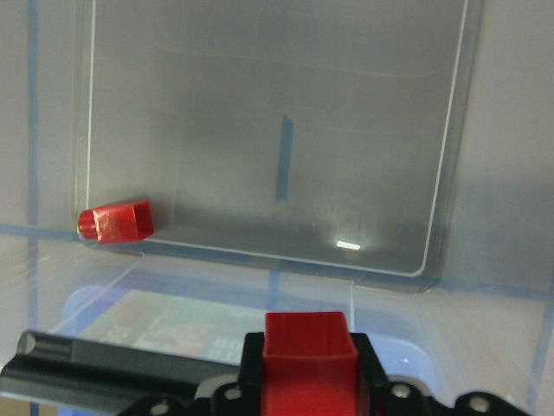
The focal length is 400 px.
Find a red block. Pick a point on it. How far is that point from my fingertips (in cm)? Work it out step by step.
Where the fingertips would meet: pixel (310, 353), depth: about 16.0 cm
Red block: pixel (118, 223), depth: about 32.9 cm
Ahead = object depth - fingertip depth = 32.9 - 16.0 = 16.9 cm
Right of the fingertips: about -14.5 cm
Down from the fingertips: about -4.6 cm
Distance = sqrt(ahead^2 + right^2 + down^2) = sqrt(16.9^2 + (-14.5)^2 + (-4.6)^2) = 22.7 cm
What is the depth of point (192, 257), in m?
0.361
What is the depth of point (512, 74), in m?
0.305
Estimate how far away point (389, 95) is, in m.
0.323
